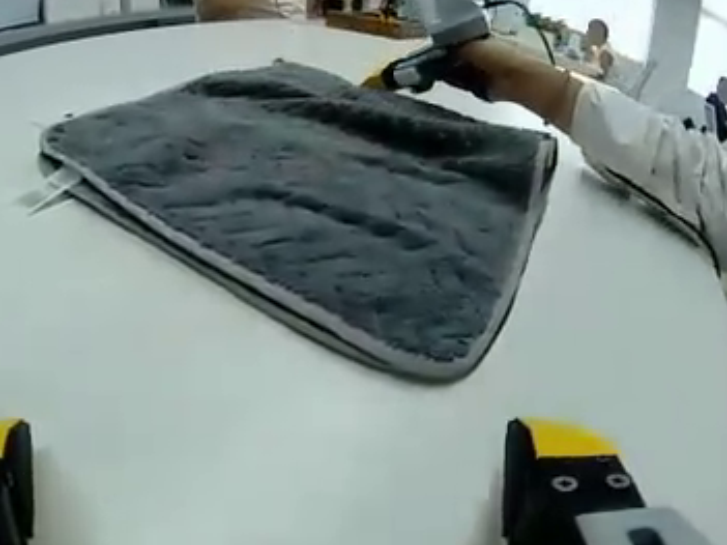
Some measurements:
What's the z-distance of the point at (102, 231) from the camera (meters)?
about 0.205 m

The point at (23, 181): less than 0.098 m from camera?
nope

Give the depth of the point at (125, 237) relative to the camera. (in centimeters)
about 20.4 cm

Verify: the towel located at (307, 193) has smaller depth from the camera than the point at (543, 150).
yep

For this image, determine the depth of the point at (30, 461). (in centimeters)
about 8.6 cm

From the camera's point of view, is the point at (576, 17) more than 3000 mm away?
yep

